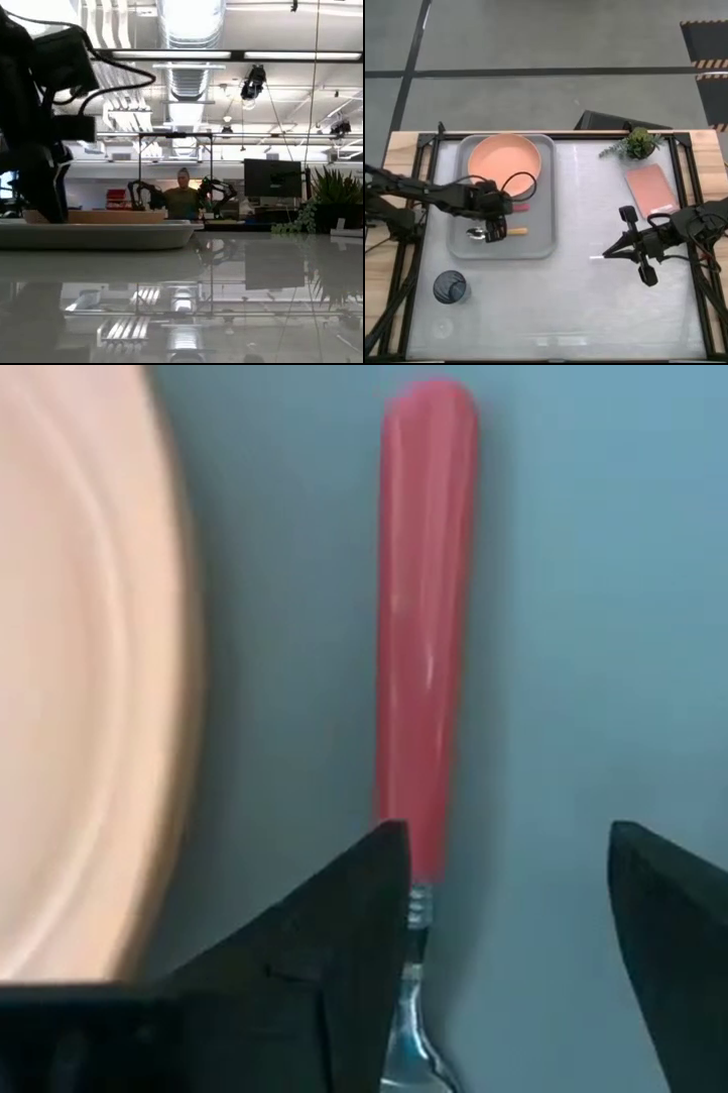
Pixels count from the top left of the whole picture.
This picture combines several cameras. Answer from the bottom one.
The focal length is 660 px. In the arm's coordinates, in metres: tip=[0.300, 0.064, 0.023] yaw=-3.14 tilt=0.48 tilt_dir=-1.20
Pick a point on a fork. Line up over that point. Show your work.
Fork: at (427, 628)
Where the gripper would land: (524, 839)
Offset right in the image: about -0.017 m
Offset up in the image: about 0.042 m
Image right, in the arm's axes = (cos(yaw), sin(yaw)) = (cos(-3.14), sin(-3.14)) = (-1.000, -0.002)
Image up, in the arm's axes = (-sin(yaw), cos(yaw)) = (0.002, -1.000)
Move = offset right * image right + offset up * image up = -0.017 * (-1.000, -0.002) + 0.042 * (0.002, -1.000) = (0.017, -0.042) m
New position = tip + move = (0.300, 0.064) + (0.017, -0.042) = (0.317, 0.022) m
Length of the move = sqrt(0.017^2 + (-0.042)^2) = 0.045 m
Already lined up (within 0.02 m)? 0.045 >= 0.02, so no
